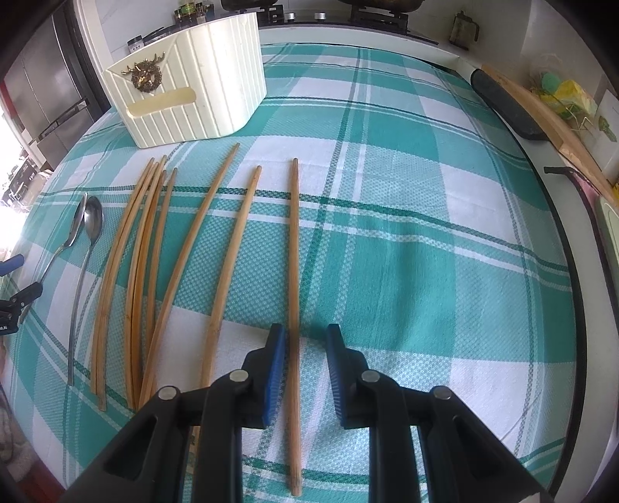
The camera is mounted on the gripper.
direct distance the lone wooden chopstick near 294,271–the holder near 192,84 (m)	0.187
direct distance the surface at 411,117–the surface at 431,127 (m)	0.027
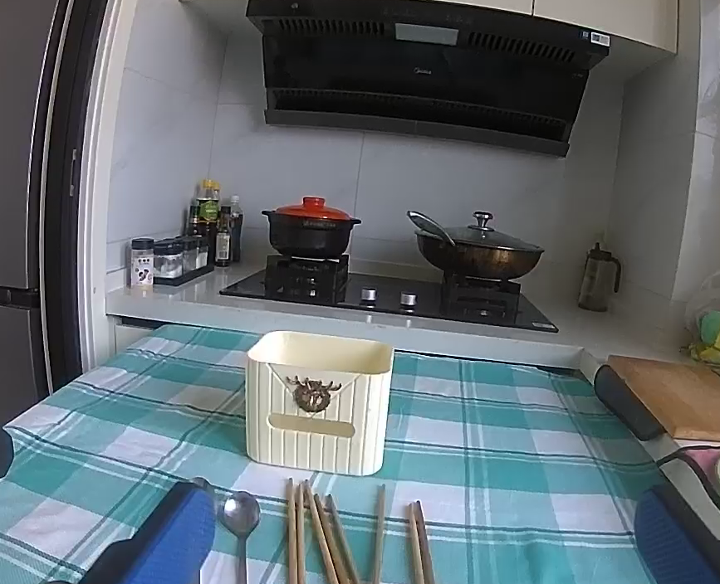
direct distance the surface at 231,469–the wooden board near 696,402 (m)	0.638
direct distance the surface at 249,248–the surface at 687,282 (m)	1.228
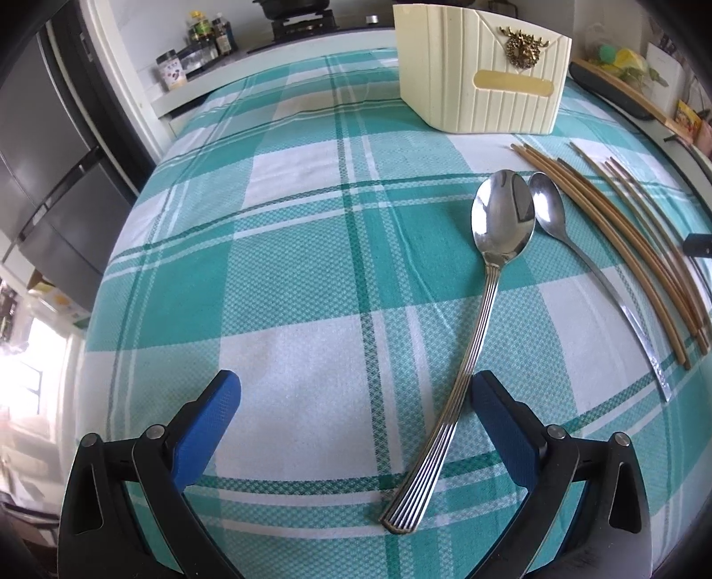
direct distance the slimmer plain steel spoon near 549,209–the surface at 452,494 (m)	0.166
direct distance the ribbed handle near 484,313–the surface at 398,295 (m)	0.044
